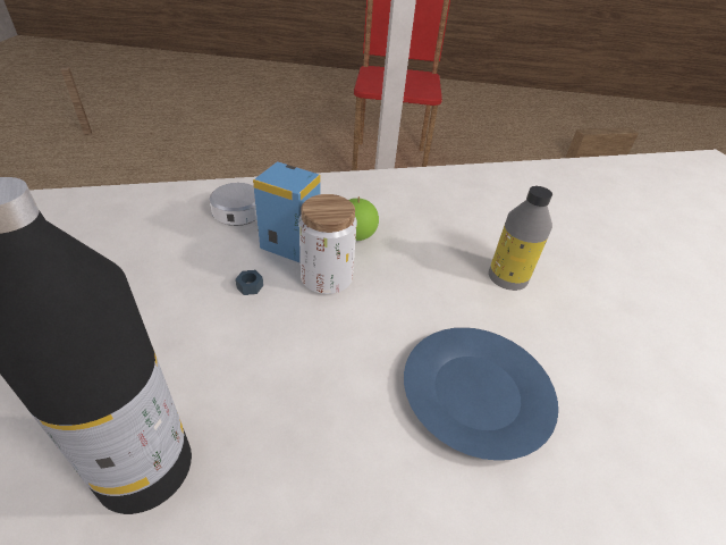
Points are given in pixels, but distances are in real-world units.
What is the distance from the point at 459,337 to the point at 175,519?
367mm

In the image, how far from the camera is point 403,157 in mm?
2714

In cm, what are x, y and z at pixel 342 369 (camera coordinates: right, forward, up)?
(-2.5, 54.2, -11.7)

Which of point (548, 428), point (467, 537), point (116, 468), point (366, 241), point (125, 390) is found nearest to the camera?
point (125, 390)

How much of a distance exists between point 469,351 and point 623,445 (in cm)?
19.1

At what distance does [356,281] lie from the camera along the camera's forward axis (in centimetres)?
66.0

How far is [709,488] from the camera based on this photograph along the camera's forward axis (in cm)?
46.4

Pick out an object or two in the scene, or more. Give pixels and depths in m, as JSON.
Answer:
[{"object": "nut", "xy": [246, 285], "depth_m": 0.613}, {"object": "plate", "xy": [481, 393], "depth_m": 0.526}, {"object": "can", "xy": [234, 203], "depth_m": 0.724}, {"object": "bottle", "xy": [522, 241], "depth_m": 0.611}]

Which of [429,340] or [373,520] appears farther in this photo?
[429,340]

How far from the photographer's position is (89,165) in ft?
7.865

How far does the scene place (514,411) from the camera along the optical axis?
0.511 metres

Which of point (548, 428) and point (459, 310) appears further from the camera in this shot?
point (459, 310)

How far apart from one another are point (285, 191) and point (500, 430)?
39.6cm

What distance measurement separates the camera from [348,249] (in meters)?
0.592

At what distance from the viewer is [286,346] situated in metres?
0.562

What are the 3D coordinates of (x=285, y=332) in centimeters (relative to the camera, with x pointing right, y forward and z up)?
(-10.0, 57.9, -7.6)

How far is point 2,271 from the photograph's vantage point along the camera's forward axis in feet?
0.795

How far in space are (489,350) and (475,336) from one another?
0.024 metres
